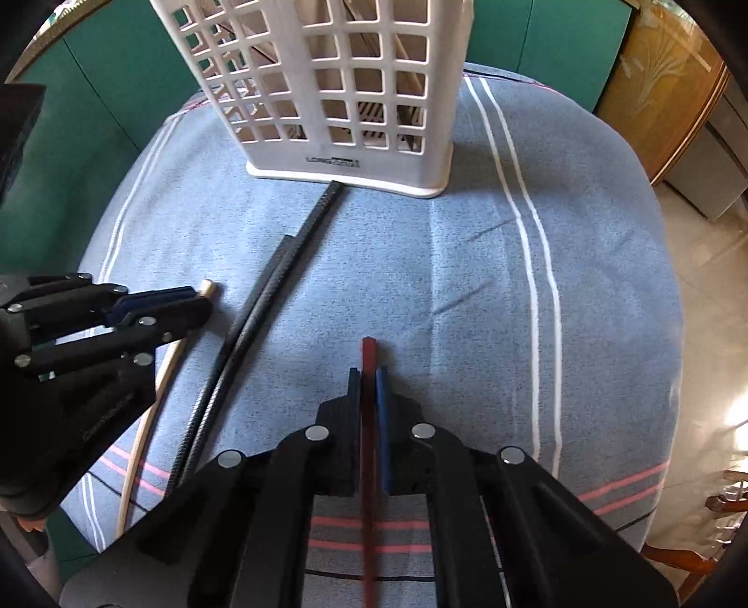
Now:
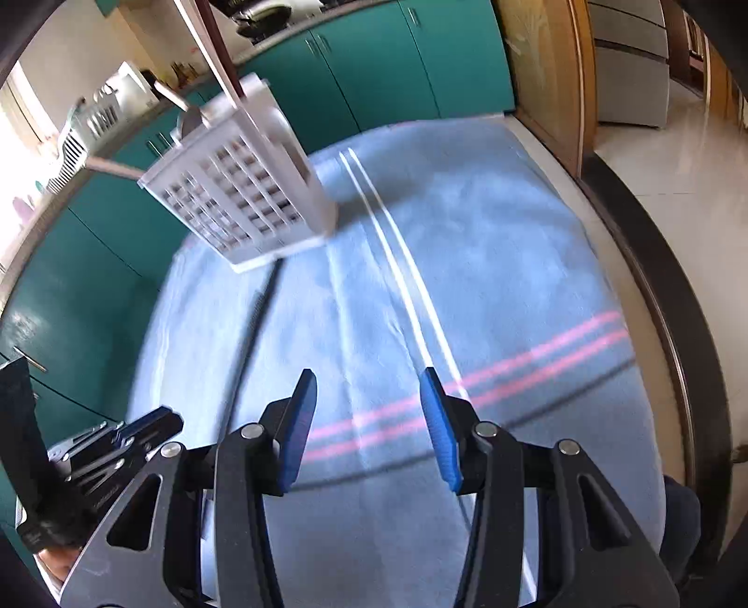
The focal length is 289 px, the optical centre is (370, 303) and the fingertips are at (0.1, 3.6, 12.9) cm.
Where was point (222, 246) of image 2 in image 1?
[244, 128]
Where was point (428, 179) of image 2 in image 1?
[588, 191]
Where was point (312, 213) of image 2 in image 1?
[438, 146]
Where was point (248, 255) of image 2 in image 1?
[285, 159]
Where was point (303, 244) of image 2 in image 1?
[392, 183]
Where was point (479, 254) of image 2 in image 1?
[622, 338]
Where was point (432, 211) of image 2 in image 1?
[586, 241]
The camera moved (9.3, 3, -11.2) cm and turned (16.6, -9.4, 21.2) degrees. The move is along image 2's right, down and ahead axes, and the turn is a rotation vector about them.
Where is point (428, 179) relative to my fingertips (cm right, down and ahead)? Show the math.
Match in image 1: (588, 191)
Lens distortion: too large to triangulate
Estimated depth ~ 27.0 cm
Right of the camera ~ 5.9 cm
Down from the camera ~ -12.6 cm
Offset = (right, down, depth) - fingertips = (5.9, -12.6, 27.0) - (0.1, 3.6, 12.9) = (5.8, -16.2, 14.1) cm
Would the fingertips close on that exact spot? no
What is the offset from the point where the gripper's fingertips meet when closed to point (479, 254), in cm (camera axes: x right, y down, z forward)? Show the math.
Match in image 1: (622, 338)
Lens distortion: too large to triangulate
Estimated depth ~ 20.8 cm
Right of the camera ~ 8.4 cm
Down from the camera ~ -3.8 cm
Offset = (right, down, depth) - fingertips = (8.4, -3.8, 20.8) - (0.1, 3.6, 12.9) = (8.3, -7.4, 7.9) cm
Would the fingertips close on that exact spot? no
